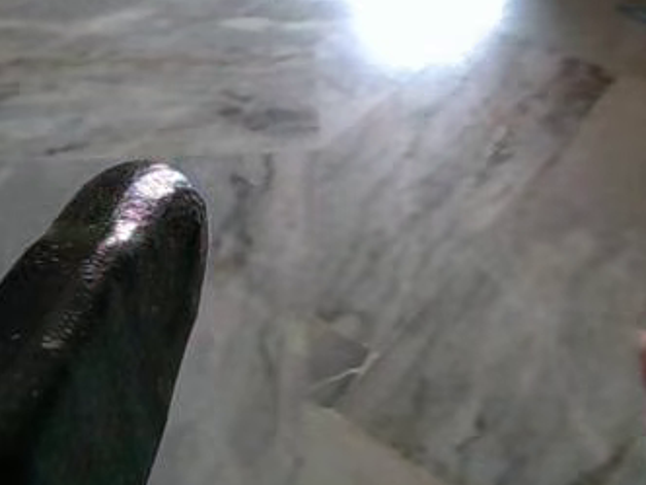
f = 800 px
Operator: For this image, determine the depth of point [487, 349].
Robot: 40.5 inches
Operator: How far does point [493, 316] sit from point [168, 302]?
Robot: 39.6 inches
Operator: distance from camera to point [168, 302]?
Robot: 3.6 inches
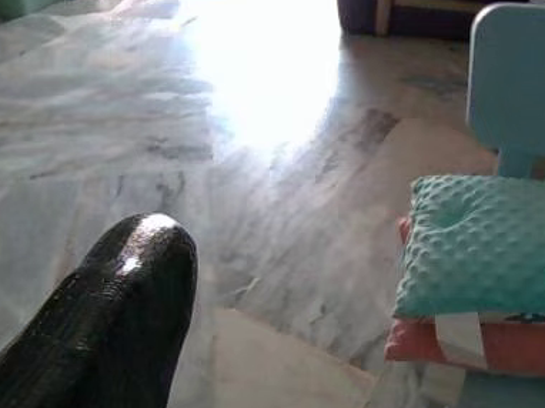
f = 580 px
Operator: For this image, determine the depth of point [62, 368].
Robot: 2.6 inches
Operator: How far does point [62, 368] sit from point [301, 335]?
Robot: 42.1 inches
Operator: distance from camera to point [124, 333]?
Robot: 3.0 inches
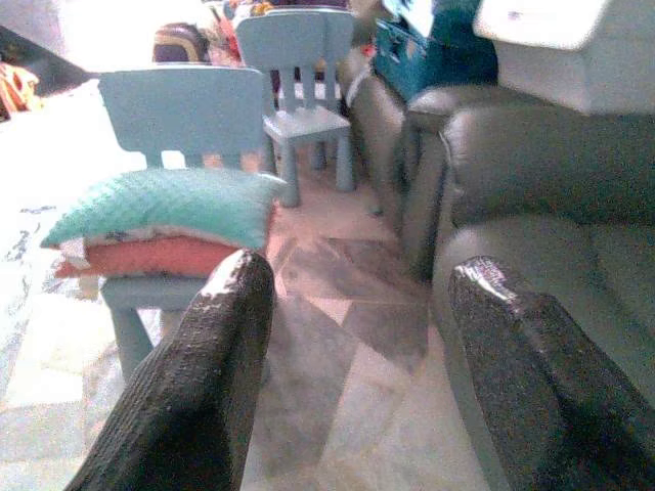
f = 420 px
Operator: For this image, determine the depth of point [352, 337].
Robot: 44.5 inches
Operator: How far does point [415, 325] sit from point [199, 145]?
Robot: 28.8 inches
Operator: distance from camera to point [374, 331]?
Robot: 45.0 inches
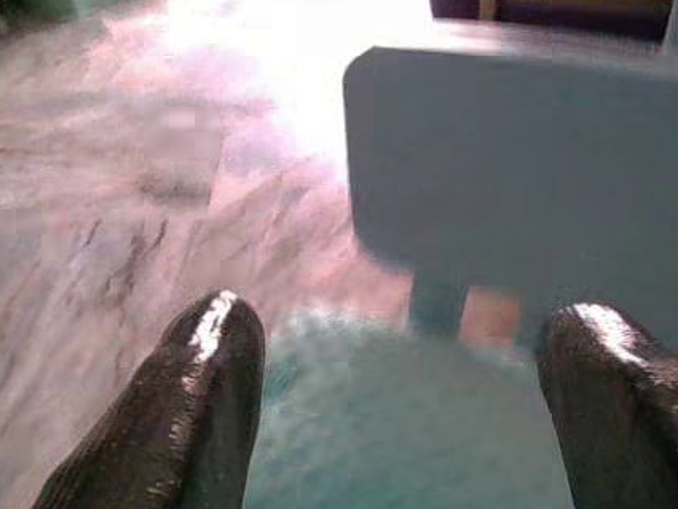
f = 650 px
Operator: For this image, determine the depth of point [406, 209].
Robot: 20.2 inches
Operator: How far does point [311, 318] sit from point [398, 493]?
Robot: 7.4 inches
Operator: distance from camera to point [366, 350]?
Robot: 19.5 inches
